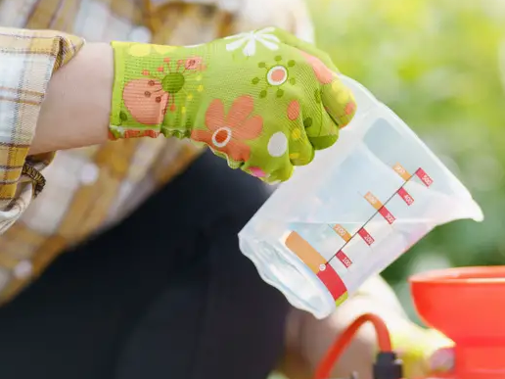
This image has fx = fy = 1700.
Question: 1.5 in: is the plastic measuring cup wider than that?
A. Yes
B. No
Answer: A

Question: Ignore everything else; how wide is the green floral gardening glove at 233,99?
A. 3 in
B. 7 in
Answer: A

